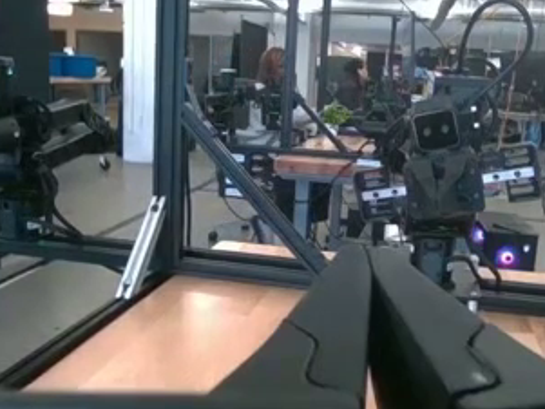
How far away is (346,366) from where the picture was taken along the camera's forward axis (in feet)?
0.22

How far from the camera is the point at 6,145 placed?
89.5 cm

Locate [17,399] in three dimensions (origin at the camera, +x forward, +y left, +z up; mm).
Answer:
(39, 16, -12)

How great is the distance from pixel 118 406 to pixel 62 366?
0.65m

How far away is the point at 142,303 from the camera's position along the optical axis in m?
0.83

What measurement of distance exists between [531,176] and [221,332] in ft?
1.32

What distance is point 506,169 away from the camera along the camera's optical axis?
0.62 m

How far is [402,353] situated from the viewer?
80 millimetres

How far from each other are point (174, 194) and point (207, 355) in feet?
1.15

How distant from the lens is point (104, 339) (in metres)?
0.71

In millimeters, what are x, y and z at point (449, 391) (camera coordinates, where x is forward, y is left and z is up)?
(63, -19, -20)

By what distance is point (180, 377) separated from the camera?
2.029ft

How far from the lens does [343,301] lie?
8.3 centimetres

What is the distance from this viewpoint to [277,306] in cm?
82.5

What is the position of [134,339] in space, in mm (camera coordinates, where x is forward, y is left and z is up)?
(710, 160, -157)

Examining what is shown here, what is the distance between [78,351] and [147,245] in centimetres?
26.5
